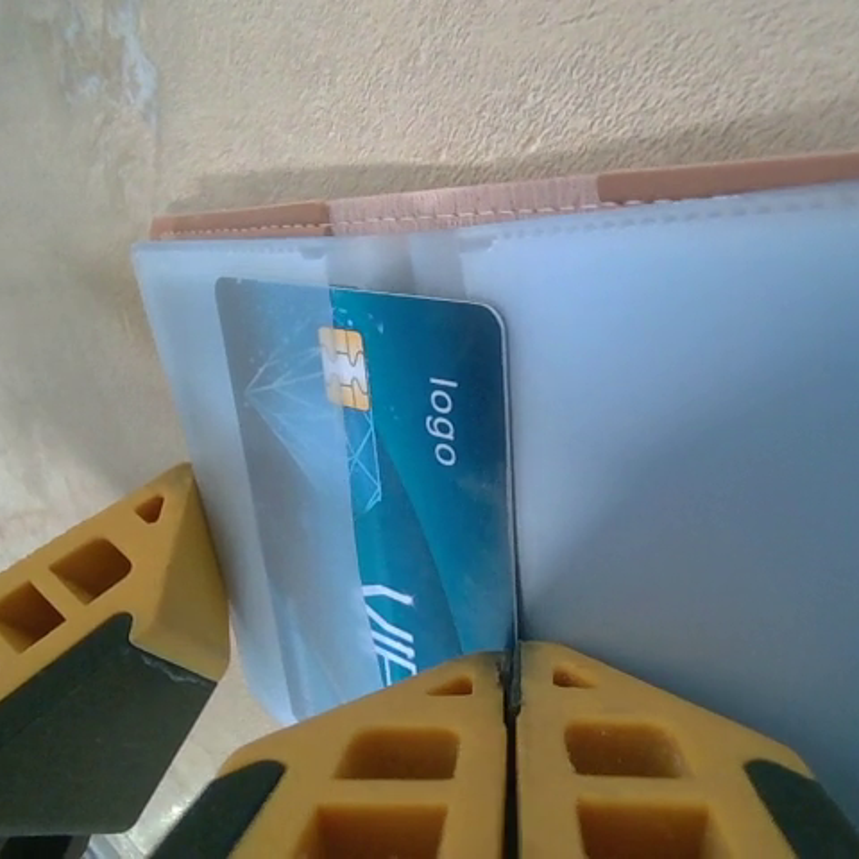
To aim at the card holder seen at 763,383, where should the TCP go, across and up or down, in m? 0.025 m right; 0.044 m up
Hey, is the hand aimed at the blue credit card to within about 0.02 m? no
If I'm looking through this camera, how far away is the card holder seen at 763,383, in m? ~0.071 m
